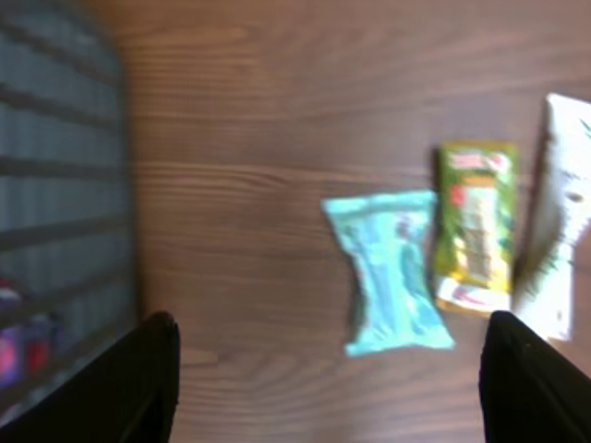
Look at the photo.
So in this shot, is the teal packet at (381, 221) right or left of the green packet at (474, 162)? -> Left.
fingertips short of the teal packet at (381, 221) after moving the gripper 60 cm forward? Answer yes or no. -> No.
